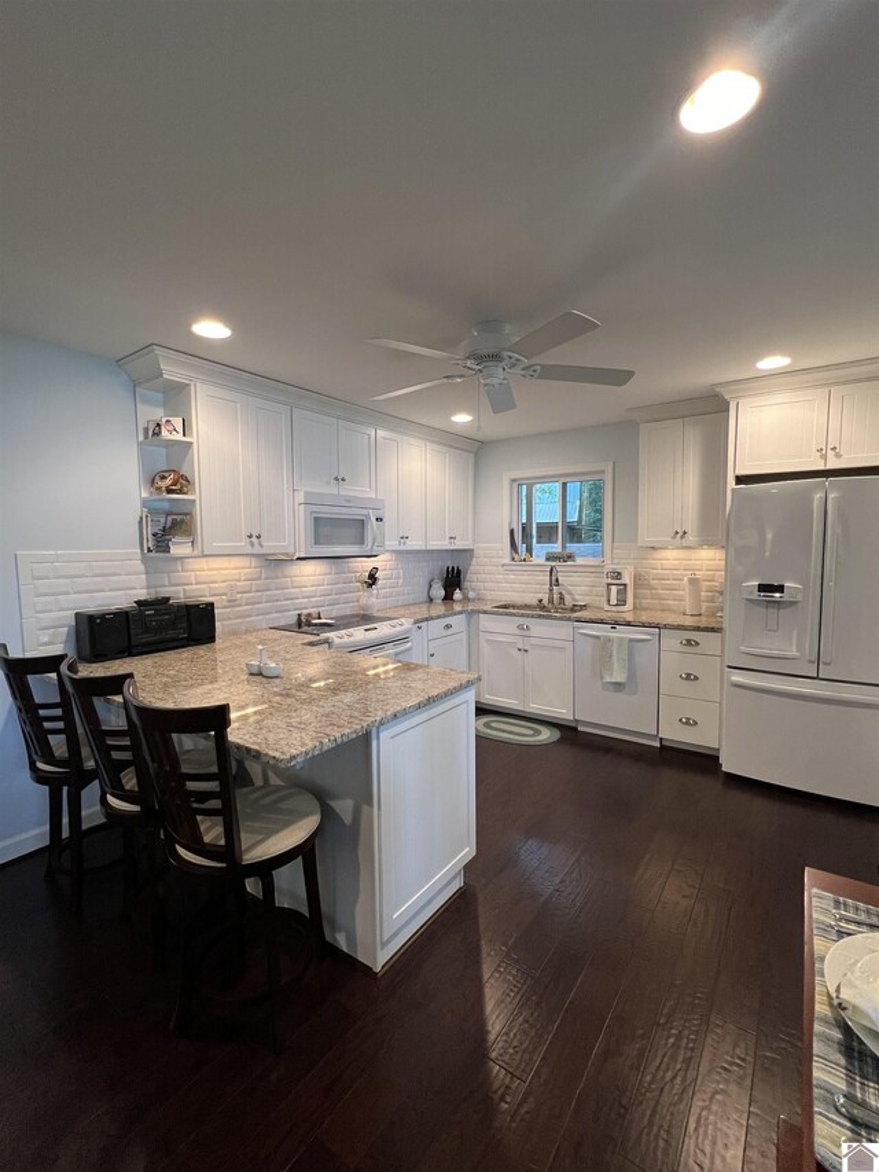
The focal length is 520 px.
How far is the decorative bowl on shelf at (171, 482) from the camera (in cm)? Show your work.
Edge pixels: (150, 483), (191, 482)
Physical span: about 22.5 cm
Span in the image = sqrt((191 - 150)^2 + (483 - 482)^2) = 41 px
Distance = focal length * physical span / span in the image = 520 * 22.5 / 41 = 285.4 cm
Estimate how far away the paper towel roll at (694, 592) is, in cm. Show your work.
Edge pixels: (693, 574), (693, 616)
Physical span: about 32.3 cm
Span in the image = 616 - 574 = 42 px
Distance = focal length * physical span / span in the image = 520 * 32.3 / 42 = 399.9 cm
